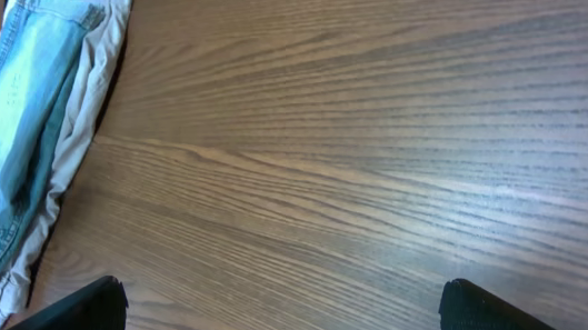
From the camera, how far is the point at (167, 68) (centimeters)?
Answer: Approx. 43.6 centimeters
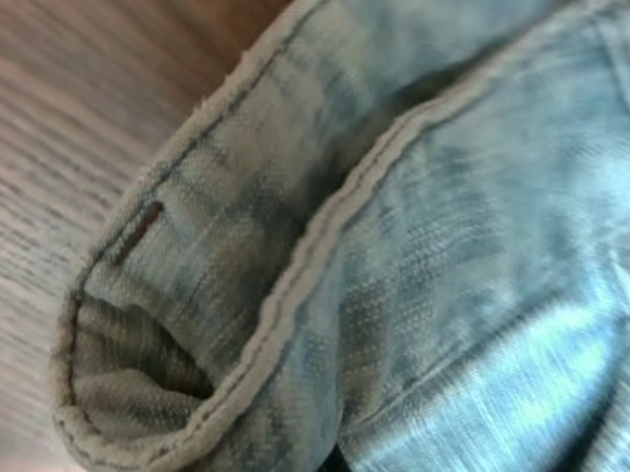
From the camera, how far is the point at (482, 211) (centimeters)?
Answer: Approx. 10.7 centimeters
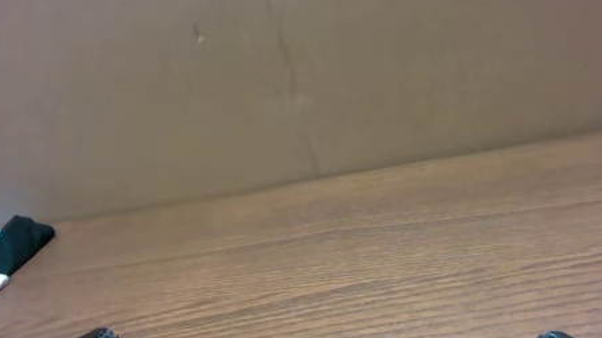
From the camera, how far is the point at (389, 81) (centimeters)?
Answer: Approx. 56.9 centimeters
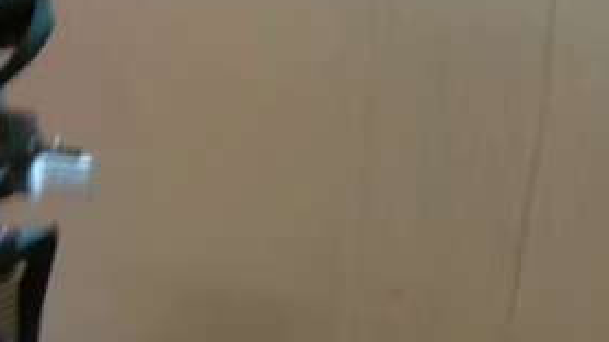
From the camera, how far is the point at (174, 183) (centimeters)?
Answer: Approx. 69.8 centimeters
